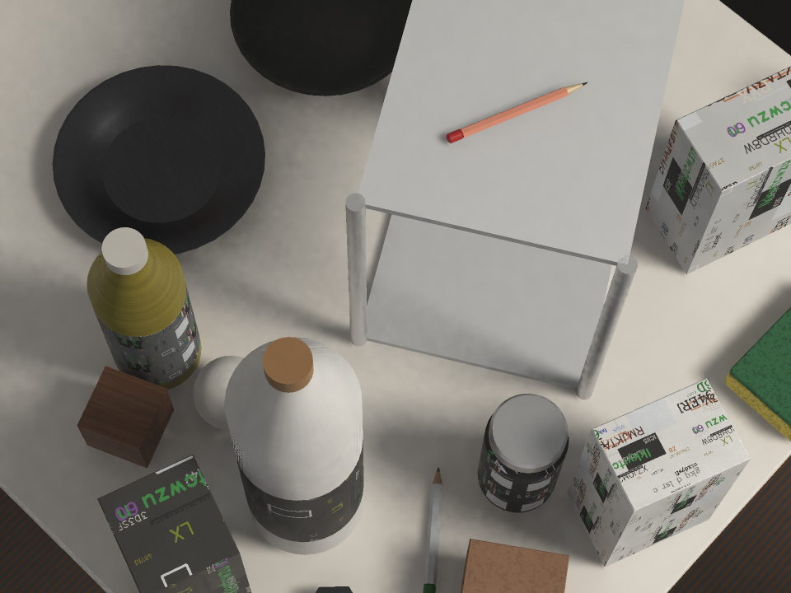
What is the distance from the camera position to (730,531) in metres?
2.099

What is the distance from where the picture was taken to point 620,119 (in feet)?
3.896

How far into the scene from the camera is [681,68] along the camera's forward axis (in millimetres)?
1494

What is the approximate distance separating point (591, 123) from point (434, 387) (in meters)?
0.291

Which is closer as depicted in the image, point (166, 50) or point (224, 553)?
point (224, 553)

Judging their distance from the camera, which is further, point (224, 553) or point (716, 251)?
point (716, 251)

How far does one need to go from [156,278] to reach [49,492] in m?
0.221

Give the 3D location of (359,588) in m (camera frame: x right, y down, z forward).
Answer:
(-0.027, 0.218, 1.327)

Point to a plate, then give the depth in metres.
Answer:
(159, 157), 1.453 metres

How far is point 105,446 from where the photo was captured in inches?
53.05

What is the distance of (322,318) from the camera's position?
1.407 meters

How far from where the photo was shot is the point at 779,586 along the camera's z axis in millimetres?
2075

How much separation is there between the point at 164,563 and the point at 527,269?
0.422 m

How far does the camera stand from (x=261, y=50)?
4.851 feet

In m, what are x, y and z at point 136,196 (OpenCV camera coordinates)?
(-0.210, -0.081, 1.440)

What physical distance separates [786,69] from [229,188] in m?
0.448

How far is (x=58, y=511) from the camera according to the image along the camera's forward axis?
1346 millimetres

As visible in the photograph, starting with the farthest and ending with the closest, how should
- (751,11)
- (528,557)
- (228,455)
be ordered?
(751,11) → (228,455) → (528,557)
